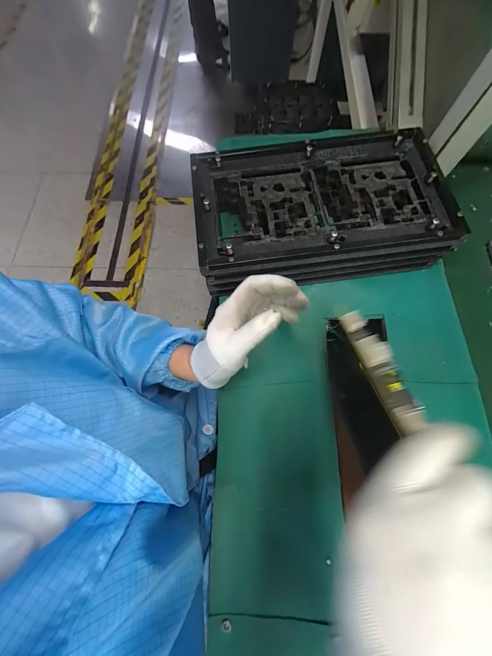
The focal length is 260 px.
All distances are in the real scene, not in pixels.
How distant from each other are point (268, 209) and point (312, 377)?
0.766 feet

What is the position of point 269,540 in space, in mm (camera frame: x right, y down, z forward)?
(26, 235, 283)

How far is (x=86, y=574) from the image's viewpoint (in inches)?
5.60

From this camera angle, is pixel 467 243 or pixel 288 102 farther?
pixel 288 102

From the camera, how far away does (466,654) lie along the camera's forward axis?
75 millimetres

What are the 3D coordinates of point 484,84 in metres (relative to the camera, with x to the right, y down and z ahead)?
(0.255, -0.261, 0.274)

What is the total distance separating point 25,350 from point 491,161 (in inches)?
27.88

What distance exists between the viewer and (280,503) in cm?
29.6

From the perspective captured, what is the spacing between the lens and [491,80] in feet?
0.878

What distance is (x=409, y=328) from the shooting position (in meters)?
0.359

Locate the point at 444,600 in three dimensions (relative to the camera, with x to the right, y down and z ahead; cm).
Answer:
(6.3, 8.7, 8.1)

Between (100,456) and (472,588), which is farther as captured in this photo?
(100,456)

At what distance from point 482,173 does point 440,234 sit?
26.3cm

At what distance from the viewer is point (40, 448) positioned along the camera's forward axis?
151mm

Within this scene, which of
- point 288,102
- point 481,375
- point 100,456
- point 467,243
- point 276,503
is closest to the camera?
point 100,456

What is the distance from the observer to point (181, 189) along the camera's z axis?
4.971 feet

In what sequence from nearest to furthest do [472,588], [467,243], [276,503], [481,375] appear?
[472,588], [276,503], [481,375], [467,243]

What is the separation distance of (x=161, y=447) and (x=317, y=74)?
1.425m

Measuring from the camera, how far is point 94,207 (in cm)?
136.8

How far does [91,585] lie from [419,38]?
27.89 inches

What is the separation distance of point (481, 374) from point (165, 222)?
4.495 feet

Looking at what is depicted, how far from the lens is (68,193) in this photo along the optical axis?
4.542 feet

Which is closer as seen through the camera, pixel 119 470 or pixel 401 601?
pixel 401 601
